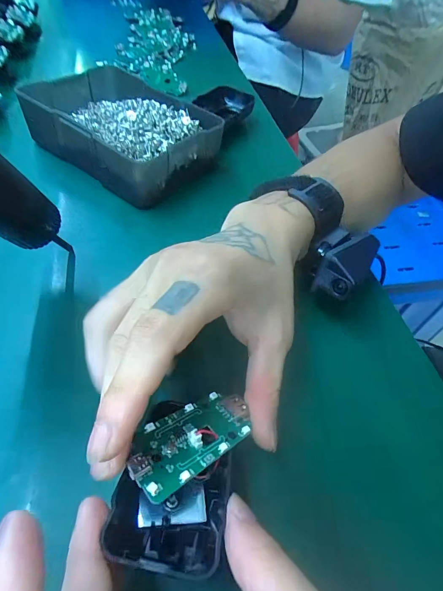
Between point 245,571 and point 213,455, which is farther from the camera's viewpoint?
point 213,455

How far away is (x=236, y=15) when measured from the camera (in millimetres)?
791

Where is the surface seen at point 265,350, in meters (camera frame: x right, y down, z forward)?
(0.023, 0.028, 0.169)

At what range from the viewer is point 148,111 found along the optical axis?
312mm

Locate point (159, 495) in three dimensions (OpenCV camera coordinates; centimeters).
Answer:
(-2.5, 7.9, 13.0)

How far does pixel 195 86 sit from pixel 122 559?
668mm

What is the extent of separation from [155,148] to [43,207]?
133mm

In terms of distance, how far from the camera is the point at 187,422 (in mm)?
160

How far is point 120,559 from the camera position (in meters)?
0.11

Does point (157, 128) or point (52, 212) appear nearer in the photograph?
point (52, 212)

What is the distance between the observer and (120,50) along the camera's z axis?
0.48 meters

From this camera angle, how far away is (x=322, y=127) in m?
1.51

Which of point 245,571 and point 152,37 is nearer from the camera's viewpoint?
point 245,571

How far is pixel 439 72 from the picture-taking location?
1.12 m

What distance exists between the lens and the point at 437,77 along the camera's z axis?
112.7 cm

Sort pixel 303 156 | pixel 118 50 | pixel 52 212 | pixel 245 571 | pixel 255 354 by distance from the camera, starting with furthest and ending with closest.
pixel 303 156
pixel 118 50
pixel 52 212
pixel 255 354
pixel 245 571

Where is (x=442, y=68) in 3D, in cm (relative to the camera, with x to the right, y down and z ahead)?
(74.2, -76.3, 110.6)

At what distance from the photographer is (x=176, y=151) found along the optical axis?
27.9 cm

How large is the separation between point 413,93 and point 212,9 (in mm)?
763

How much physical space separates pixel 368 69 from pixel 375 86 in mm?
61

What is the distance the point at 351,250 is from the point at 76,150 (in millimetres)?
247

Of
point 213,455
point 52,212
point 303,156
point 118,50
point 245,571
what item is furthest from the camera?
point 303,156

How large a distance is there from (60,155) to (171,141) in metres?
0.10
